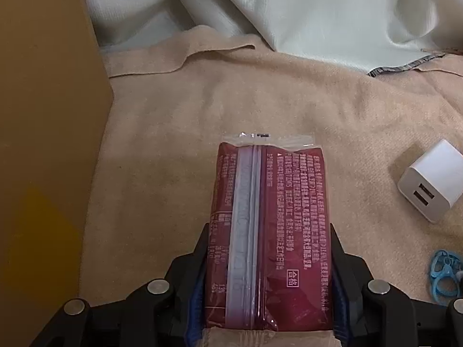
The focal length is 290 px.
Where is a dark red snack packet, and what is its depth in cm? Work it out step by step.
Pixel: (269, 262)
Opposite edges: (209, 235), (329, 240)
Size in the image = sqrt((329 - 209)^2 + (240 - 235)^2) = 120 px
Actual size: about 3.9 cm
Depth = focal length * actual size / size in the image = 290 * 3.9 / 120 = 9.4 cm
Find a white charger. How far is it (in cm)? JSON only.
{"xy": [442, 174], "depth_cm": 16.1}
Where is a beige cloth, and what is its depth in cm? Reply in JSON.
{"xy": [200, 86], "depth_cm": 23.8}
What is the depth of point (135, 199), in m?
0.169
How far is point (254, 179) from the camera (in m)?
0.103
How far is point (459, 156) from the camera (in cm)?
17.1
